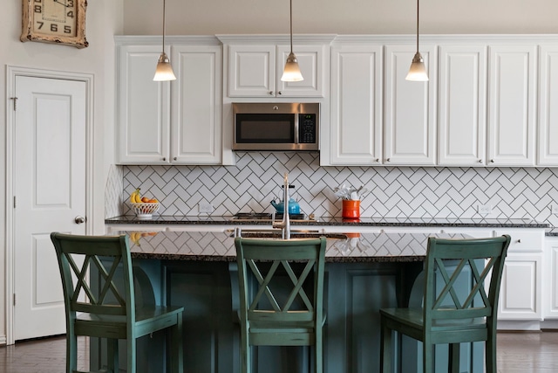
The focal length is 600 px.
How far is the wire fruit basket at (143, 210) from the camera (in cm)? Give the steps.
Opposite edges: (131, 207), (159, 206)
Physical size ≈ 24.3 cm
Apparent size = √((159 − 131)² + (207 − 206)²) = 28 px
Depth = focal length × physical size / apparent size = 600 × 24.3 / 28 = 520.7 cm
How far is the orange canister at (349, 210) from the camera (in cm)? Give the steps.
Opposite edges: (351, 199), (351, 219)
Physical size ≈ 17.8 cm
Apparent size = 219 − 199 = 20 px
Depth = focal length × physical size / apparent size = 600 × 17.8 / 20 = 534.0 cm
